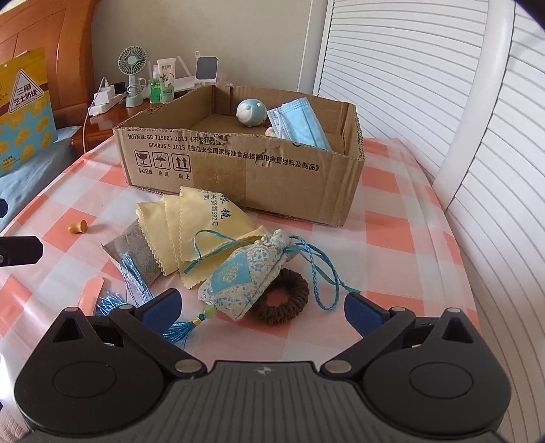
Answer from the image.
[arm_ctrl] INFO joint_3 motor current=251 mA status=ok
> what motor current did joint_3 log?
251 mA
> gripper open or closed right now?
The gripper is open.
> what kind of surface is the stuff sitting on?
A light-coloured tabletop
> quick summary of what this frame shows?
A wrist-camera view of an open black gripper in front of a pile of soft items on a table, with an open brown box behind them and a chair and curtain in the background.
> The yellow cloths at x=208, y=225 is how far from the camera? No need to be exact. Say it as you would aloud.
Twenty-one centimetres.
